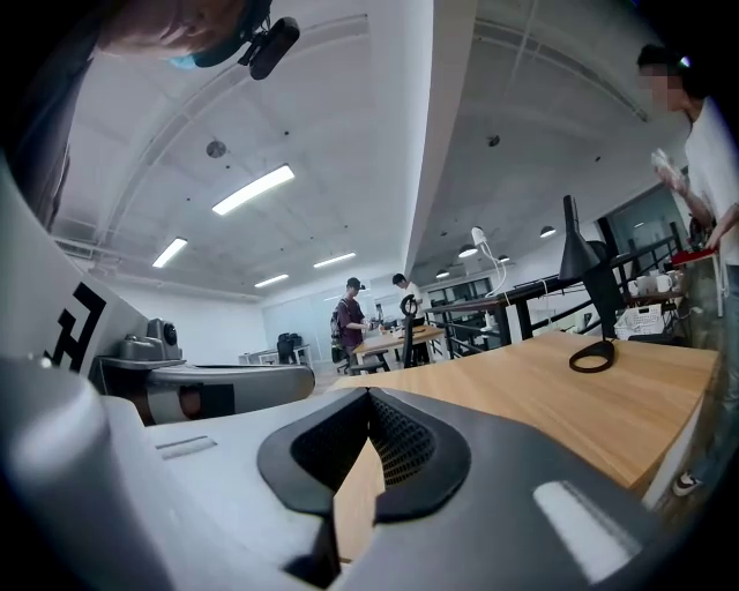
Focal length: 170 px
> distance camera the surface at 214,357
3713 millimetres.
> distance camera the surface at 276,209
2926 millimetres.
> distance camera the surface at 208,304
3988 millimetres.
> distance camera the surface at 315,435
60 millimetres.
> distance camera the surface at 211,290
3945 millimetres.
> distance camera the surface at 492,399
365 millimetres.
